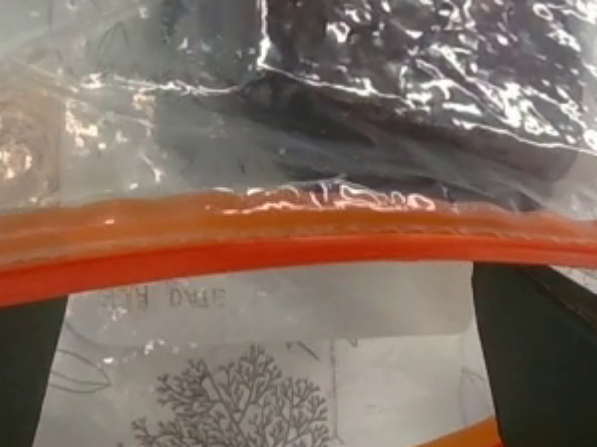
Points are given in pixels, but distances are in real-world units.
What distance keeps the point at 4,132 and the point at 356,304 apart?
9.4 centimetres

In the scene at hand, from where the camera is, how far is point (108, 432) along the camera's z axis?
182 mm

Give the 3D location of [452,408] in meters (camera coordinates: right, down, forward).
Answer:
(0.040, 0.048, 0.210)

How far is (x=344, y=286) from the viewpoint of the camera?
0.20 meters

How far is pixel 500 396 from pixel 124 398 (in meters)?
0.09

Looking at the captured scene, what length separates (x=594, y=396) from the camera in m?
0.10

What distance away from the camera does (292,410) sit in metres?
0.20

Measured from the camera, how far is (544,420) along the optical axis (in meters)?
0.11

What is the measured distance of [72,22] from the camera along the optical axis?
0.17 metres

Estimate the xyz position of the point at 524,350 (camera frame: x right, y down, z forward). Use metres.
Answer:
(0.034, 0.019, 0.122)

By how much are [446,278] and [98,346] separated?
0.09 m

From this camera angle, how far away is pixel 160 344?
0.19 metres

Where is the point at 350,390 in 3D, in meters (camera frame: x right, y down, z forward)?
(0.013, 0.041, 0.201)

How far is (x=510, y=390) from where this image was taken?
0.13 meters

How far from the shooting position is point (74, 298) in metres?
0.18

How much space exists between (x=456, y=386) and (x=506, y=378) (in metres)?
0.08
